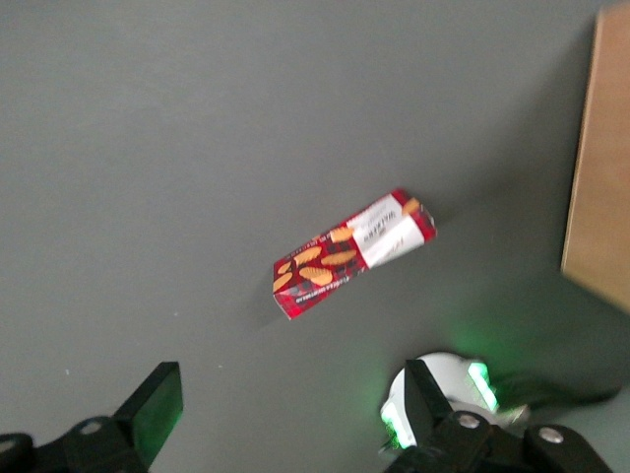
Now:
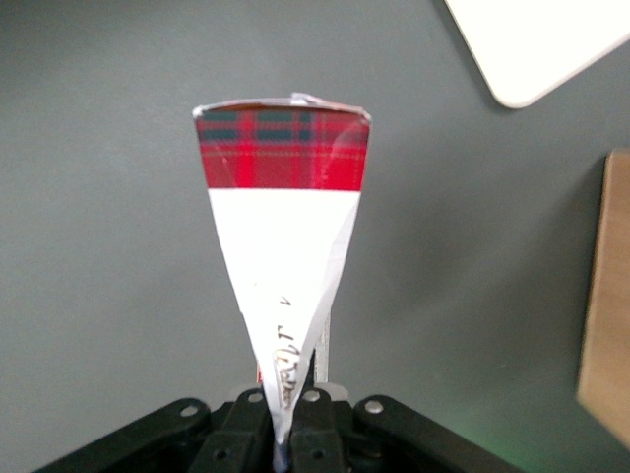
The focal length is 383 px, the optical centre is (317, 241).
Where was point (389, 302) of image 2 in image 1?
[383, 170]
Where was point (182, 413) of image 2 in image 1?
on the gripper
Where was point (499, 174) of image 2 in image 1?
[491, 37]
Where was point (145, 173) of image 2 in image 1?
[145, 29]
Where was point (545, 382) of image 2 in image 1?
[530, 257]
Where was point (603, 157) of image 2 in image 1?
[592, 22]
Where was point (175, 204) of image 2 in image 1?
[176, 63]
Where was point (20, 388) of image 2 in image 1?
[29, 256]
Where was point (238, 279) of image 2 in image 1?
out of view
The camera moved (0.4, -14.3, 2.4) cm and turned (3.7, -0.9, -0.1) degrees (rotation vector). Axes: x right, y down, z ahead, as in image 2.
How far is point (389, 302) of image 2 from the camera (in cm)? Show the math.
In image 1: (383, 170)
Lens distortion: small
With the camera's turn undone = (383, 170) rotated by (-3.7, 0.9, 0.1) degrees = (389, 195)
Parallax in y = 195 - 302 = -107 px
Pixels from centre = 195 - 241 = -46 px
Depth = (focal length * move down - pixels from centre * move ahead) / parallax = (383 * (-14.3) - (-46) * 2.4) / (-107) = (-5476.9 - (-110.4)) / (-107) = -5366.5 / (-107) = 50.2 cm
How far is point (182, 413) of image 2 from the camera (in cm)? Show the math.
In image 1: it moves with the camera, so can't triangulate
Estimated depth: about 10.6 cm
